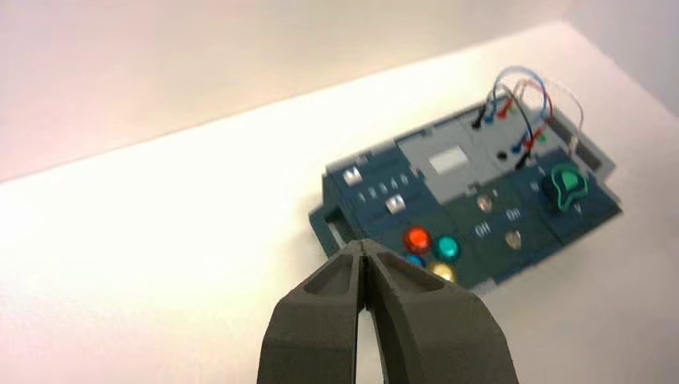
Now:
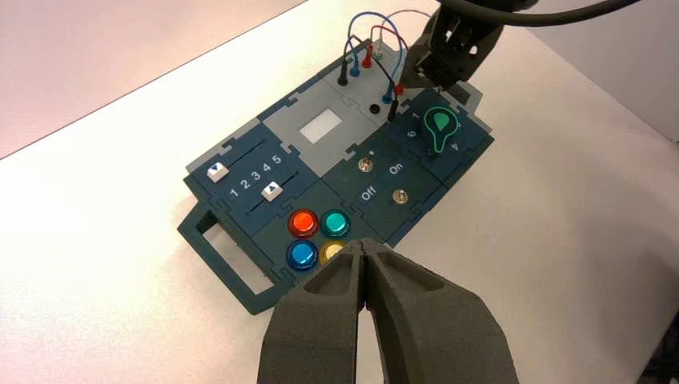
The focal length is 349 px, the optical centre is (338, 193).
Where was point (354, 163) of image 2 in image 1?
[473, 199]
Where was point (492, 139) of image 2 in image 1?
[618, 210]
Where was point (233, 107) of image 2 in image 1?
[366, 129]
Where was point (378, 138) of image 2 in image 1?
[500, 182]
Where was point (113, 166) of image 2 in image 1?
[260, 155]
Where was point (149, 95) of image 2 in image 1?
[300, 105]
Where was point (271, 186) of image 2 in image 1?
[395, 200]
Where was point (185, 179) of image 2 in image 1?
[323, 176]
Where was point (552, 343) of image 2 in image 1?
out of view
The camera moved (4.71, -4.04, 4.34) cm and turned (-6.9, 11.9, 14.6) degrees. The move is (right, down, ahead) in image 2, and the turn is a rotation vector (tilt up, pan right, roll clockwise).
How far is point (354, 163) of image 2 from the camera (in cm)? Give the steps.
In image 1: (473, 199)
Lens distortion: small
With the camera's turn undone = (473, 199) rotated by (6.9, -11.9, -14.6) degrees = (389, 134)
Parallax in x = 389 − 354 = 35 px
Pixels from centre = 389 − 338 = 51 px
Depth = (focal length × move right − pixels from centre × move ahead) / parallax = (349 × 4.71 − 51 × 4.34) / 35 = (1643.79 − 221.34) / 35 = 1422.45 / 35 = 40.6 cm
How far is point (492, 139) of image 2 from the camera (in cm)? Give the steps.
In image 1: (618, 210)
Lens distortion: small
With the camera's turn undone = (618, 210) rotated by (6.9, -11.9, -14.6) degrees = (509, 114)
Parallax in y = 114 − 139 = -25 px
Pixels from centre = 114 − 193 = -79 px
Depth = (focal length × move down − pixels from centre × move ahead) / parallax = (349 × (-4.04) − (-79) × 4.34) / (-25) = (-1409.96 − (-342.86)) / (-25) = -1067.1 / (-25) = 42.7 cm
